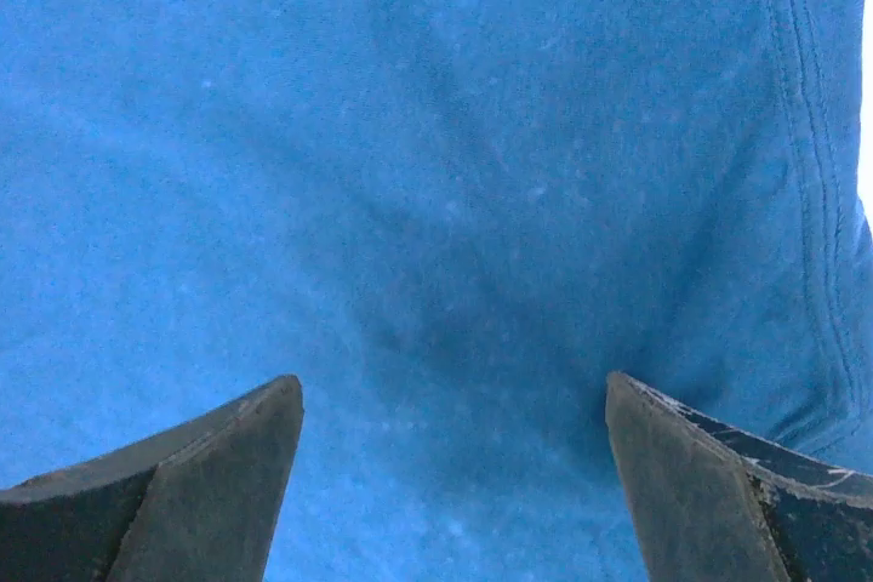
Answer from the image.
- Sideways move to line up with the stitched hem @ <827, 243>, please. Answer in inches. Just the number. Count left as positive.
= -3.6
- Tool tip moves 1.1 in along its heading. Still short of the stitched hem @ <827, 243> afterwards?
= No.
